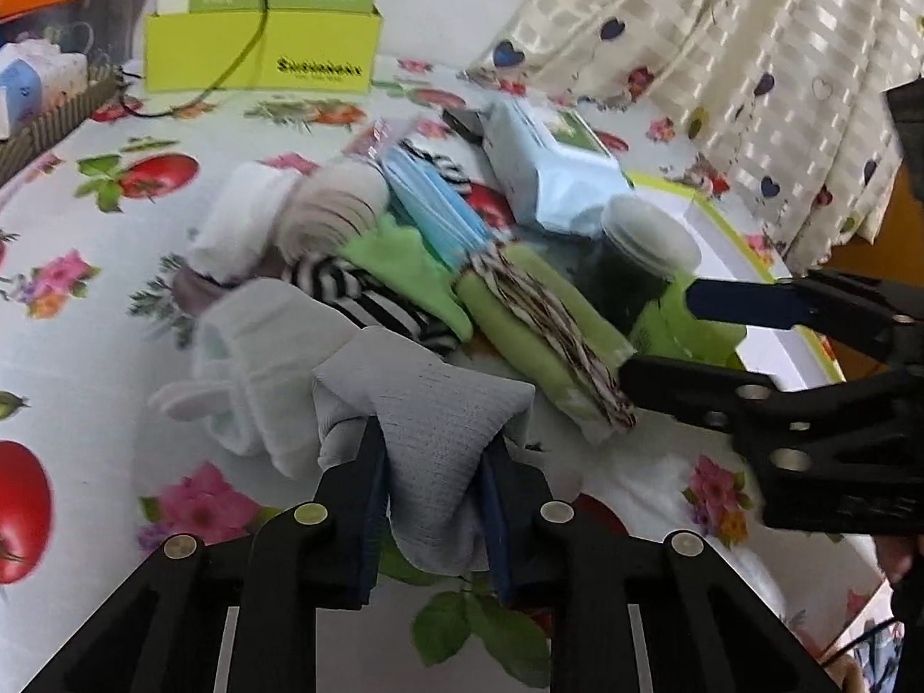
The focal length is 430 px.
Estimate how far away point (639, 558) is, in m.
0.07
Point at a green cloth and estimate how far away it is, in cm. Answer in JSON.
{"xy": [393, 253], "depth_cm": 20.7}
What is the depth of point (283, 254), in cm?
21.3
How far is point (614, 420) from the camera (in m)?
0.18
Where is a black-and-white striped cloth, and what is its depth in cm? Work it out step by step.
Location: (334, 282)
Opposite edges: (298, 259), (451, 352)
Size in pixels = √((451 - 298)² + (352 - 259)²) = 179 px
Actual size ≈ 8.1 cm
Distance from the camera = focal length · actual size / size in pixels = 430 · 8.1 / 179 = 19.5 cm
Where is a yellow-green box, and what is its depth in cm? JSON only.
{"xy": [322, 30], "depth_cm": 37.7}
